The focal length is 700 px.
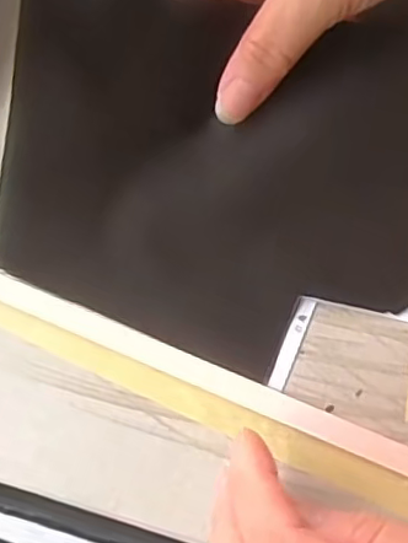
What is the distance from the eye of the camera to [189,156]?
10.76 inches

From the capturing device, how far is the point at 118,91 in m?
0.265

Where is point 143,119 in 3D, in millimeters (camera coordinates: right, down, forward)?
(-24, -59, 270)

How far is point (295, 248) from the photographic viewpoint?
271 mm

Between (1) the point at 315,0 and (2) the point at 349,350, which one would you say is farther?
(2) the point at 349,350

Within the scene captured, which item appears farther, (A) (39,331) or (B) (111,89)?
(A) (39,331)

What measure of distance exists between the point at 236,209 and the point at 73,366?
9.0 centimetres

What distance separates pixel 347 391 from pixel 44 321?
0.404ft

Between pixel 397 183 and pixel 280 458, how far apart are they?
0.112 meters

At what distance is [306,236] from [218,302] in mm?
44

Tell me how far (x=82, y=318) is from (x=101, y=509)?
7.1cm

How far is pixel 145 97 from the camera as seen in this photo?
0.266 meters

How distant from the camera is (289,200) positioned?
266 mm

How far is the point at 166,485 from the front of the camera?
0.897ft

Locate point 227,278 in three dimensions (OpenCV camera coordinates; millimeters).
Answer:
(10, 2, 279)

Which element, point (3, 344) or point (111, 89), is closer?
point (111, 89)

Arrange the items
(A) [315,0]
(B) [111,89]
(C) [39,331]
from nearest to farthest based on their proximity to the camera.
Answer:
(A) [315,0], (B) [111,89], (C) [39,331]

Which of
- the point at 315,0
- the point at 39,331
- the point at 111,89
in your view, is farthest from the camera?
the point at 39,331

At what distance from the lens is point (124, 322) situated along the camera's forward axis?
285 mm

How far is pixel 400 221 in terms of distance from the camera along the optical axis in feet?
0.854

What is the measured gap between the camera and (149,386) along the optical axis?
28.1cm

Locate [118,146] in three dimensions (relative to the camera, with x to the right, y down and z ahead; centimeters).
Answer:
(-3.3, -4.9, 27.4)

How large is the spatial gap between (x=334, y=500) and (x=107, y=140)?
0.526 feet
